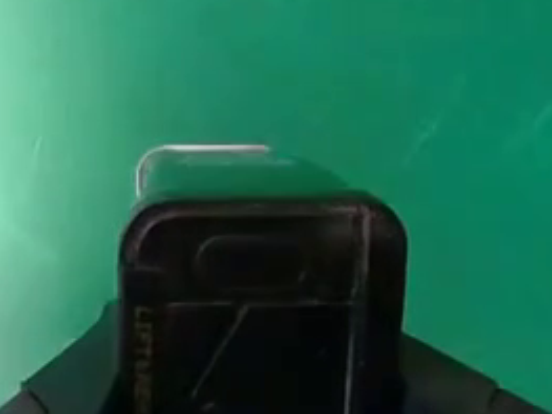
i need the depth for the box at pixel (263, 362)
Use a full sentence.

The distance from the camera to the box at pixel (263, 362) is 79 millimeters.

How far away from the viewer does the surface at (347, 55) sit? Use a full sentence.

The surface at (347, 55) lies at roughly 202 millimeters from the camera.

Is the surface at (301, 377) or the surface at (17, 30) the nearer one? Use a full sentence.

Measured from the camera, the closer of the surface at (301, 377) and the surface at (17, 30) is the surface at (301, 377).

